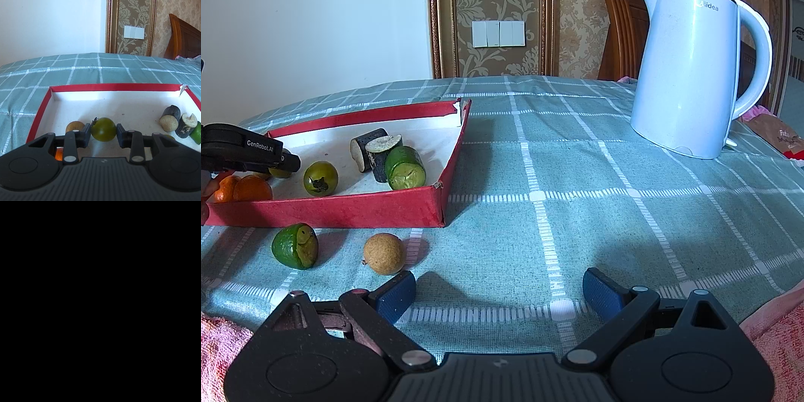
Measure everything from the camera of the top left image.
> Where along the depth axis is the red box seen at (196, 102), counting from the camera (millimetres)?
192 mm
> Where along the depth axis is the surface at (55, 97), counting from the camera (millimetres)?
224 mm
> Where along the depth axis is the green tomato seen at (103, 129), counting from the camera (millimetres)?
134 mm
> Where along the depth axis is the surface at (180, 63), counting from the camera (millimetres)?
494 mm
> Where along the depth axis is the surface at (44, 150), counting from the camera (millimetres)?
66 mm
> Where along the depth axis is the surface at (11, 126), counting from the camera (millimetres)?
170 mm
